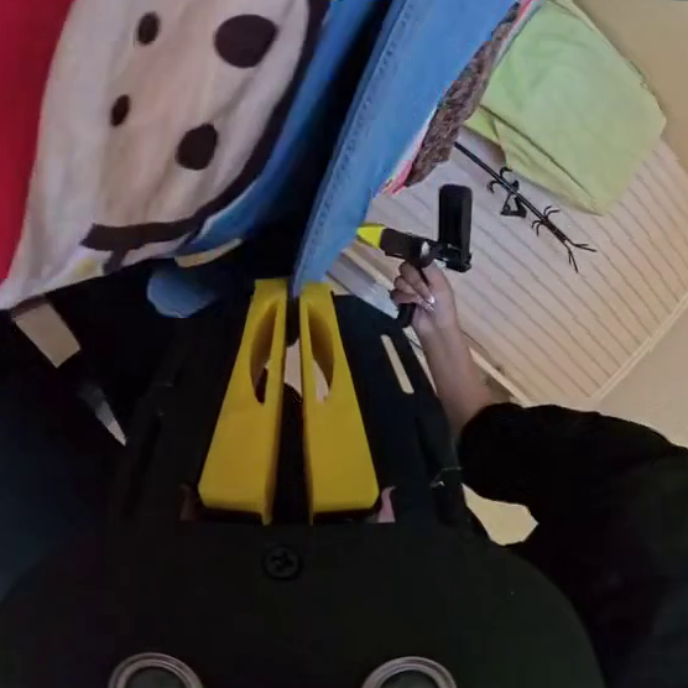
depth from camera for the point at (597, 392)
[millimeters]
~2045 mm
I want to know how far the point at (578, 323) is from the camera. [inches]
~74 in
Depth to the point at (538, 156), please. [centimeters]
~134 cm
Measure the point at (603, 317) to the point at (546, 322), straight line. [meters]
~0.39 m
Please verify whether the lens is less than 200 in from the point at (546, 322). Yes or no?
yes
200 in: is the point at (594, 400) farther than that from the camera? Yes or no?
no
